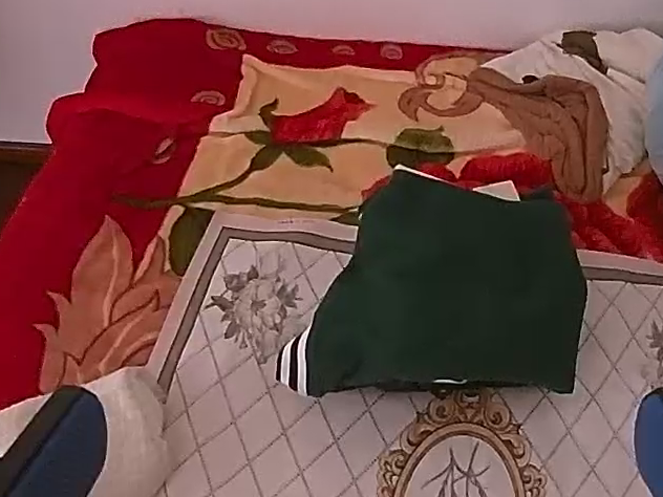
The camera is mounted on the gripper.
Query: Should someone behind the camera, looking the same way, grab the dark green sweater at (452,293) with their right or left hand if they want to reach across their body?
Result: left
Query: Moving the dark green sweater at (452,293) away from the photo's centre by pulling: which side is the puller on, right or left?
Result: right
Query: If this image were projected onto a see-through screen, is the cream towel at (126,454) on the right or left for viewers on the projector's side?
Result: left
